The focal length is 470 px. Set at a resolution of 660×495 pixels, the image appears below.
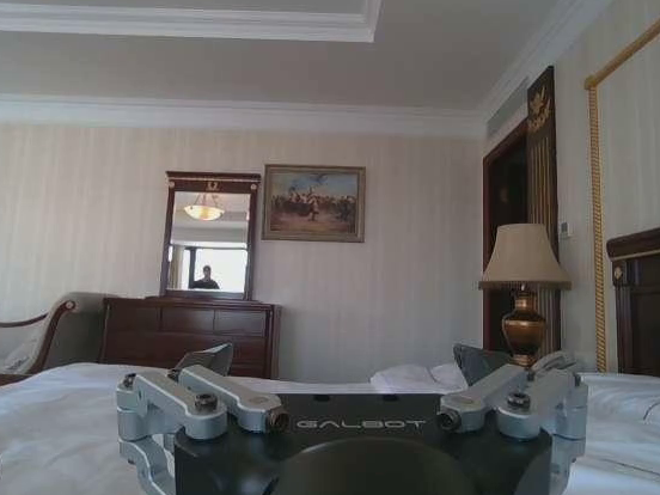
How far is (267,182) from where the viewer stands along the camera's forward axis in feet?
12.045

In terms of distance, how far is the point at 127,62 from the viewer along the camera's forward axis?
3152 millimetres

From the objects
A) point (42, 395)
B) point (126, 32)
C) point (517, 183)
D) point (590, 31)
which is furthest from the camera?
point (517, 183)

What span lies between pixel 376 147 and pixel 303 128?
1.977 feet

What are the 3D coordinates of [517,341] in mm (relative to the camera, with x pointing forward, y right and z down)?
(2272, 905, 454)

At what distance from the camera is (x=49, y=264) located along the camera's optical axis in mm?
3572

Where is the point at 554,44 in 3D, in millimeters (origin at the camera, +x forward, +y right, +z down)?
(2584, 1240, -1123)

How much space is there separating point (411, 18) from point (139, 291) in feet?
8.816

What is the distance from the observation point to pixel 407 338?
3.539 m

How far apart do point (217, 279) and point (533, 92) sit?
8.183 feet

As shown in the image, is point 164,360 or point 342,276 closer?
point 164,360

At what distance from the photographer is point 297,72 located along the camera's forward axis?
10.591ft

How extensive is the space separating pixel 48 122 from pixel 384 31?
9.151ft

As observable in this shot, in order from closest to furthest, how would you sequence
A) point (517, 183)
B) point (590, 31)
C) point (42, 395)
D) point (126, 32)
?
point (42, 395)
point (590, 31)
point (126, 32)
point (517, 183)

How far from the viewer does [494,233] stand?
3504 millimetres

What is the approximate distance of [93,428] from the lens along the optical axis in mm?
874

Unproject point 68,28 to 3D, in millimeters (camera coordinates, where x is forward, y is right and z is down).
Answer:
(2780, -1585, -1334)

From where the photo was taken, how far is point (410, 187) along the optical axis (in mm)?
3693

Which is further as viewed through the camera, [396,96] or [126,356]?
[396,96]

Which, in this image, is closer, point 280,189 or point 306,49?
point 306,49

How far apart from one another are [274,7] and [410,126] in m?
1.481

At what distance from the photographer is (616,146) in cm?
199.5

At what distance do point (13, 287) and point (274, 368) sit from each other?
213.5 cm
